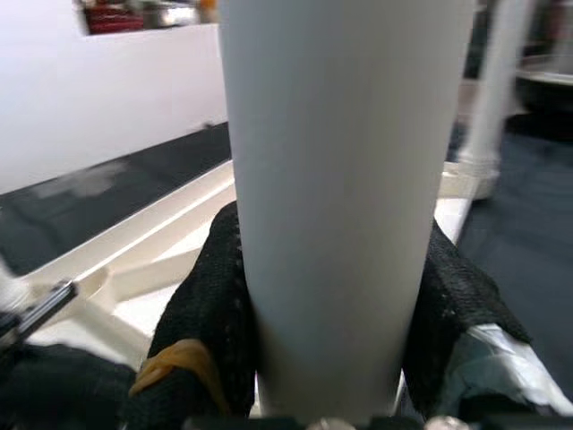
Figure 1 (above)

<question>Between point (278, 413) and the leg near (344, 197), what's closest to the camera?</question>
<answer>the leg near (344, 197)</answer>
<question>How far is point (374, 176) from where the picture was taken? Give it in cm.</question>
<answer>around 5.2 cm</answer>
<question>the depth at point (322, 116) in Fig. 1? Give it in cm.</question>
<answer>around 5.1 cm</answer>
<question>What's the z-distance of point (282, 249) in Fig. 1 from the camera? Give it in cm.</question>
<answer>around 5.6 cm</answer>
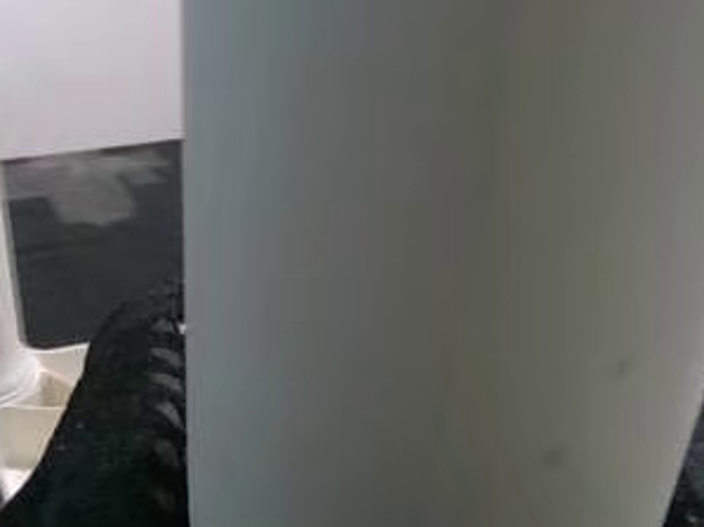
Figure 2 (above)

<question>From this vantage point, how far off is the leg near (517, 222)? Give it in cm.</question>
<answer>around 5.6 cm</answer>
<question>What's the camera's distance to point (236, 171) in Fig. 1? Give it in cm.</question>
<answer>around 5.9 cm</answer>
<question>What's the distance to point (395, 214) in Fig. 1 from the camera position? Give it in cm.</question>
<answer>around 5.4 cm</answer>
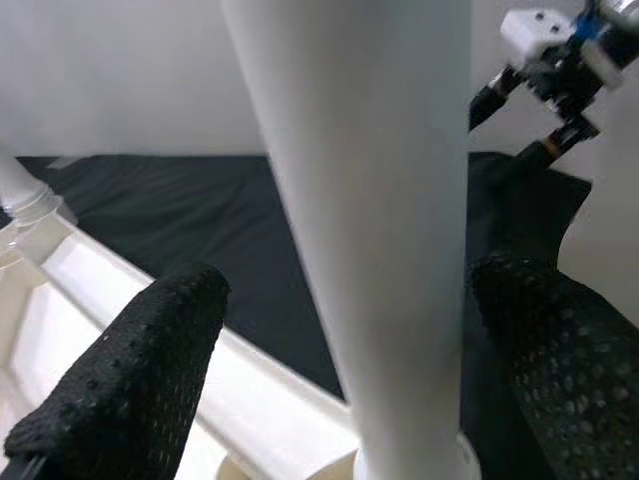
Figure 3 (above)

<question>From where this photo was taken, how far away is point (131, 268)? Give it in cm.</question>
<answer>around 48.7 cm</answer>
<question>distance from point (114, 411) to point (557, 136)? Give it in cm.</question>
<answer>around 39.5 cm</answer>
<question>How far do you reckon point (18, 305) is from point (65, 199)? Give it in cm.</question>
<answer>around 29.6 cm</answer>
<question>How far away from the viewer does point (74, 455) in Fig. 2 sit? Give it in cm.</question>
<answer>around 6.3 cm</answer>
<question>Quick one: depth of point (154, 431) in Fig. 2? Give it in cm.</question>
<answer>around 6.4 cm</answer>
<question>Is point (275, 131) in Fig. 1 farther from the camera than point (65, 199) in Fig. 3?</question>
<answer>no</answer>
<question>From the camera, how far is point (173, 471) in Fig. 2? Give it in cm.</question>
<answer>around 6.3 cm</answer>
